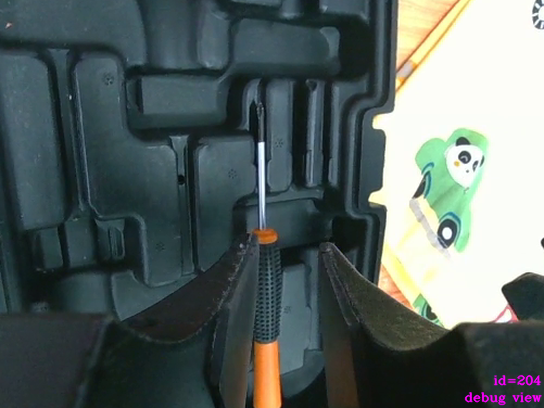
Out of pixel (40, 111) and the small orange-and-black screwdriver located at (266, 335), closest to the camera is pixel (40, 111).
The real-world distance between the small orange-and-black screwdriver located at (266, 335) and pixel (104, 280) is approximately 6.5 cm.
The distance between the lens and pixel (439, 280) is 25.9 cm.
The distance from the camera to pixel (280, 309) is 17.7 cm.
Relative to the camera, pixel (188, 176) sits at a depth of 15.0 cm.
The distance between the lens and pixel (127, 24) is 13.5 cm.
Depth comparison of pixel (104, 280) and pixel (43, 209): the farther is pixel (104, 280).
